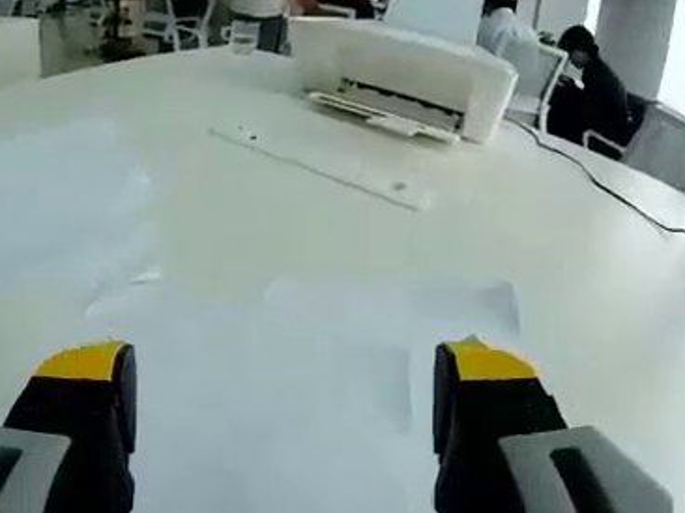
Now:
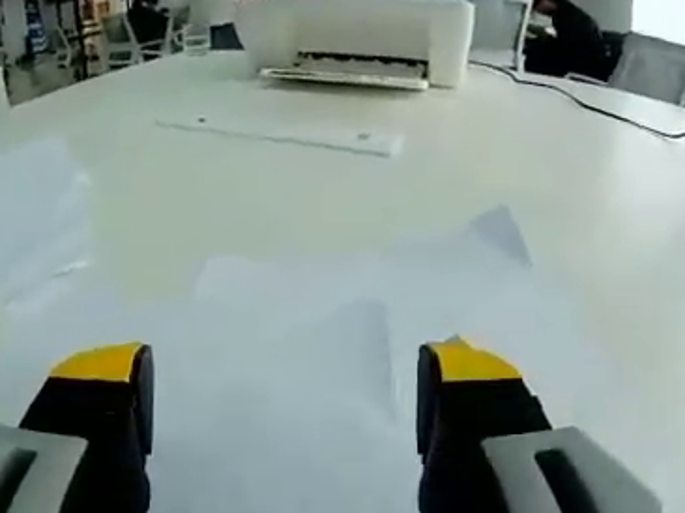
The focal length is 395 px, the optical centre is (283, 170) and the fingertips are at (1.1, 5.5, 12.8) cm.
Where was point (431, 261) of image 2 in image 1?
[441, 318]
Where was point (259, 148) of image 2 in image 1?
[304, 182]
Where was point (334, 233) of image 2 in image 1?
[366, 280]
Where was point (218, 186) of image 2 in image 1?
[268, 216]
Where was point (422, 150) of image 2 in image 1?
[448, 207]
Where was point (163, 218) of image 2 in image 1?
[220, 239]
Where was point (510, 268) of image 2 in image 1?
[503, 332]
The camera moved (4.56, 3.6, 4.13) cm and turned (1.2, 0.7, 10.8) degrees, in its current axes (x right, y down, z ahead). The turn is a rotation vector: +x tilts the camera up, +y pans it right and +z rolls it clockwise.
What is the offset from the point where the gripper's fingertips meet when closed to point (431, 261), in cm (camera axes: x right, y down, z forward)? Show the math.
In image 1: (441, 318)
Lens distortion: too large to triangulate
Depth by eye ≈ 21.0 cm
Right of the camera ≈ 8.4 cm
Down from the camera ≈ 5.2 cm
From the fingertips = (right, down, depth) - fingertips = (8.4, 5.2, 21.0) - (1.1, 5.5, 12.8) = (7.3, -0.3, 8.2) cm
Between the fingers? no
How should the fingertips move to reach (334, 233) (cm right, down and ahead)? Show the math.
In image 1: (366, 280)
Lens distortion: too large to triangulate
Depth by eye ≈ 24.4 cm
Right of the camera = (x - centre x) * depth / focal length = (334 - 283) * 24.4 / 395 = 3.2 cm
Down from the camera = (y - centre y) * depth / focal length = (233 - 170) * 24.4 / 395 = 3.9 cm
From the fingertips = (right, down, depth) - fingertips = (3.2, 3.9, 24.4) - (1.1, 5.5, 12.8) = (2.1, -1.6, 11.6) cm
Between the fingers? no
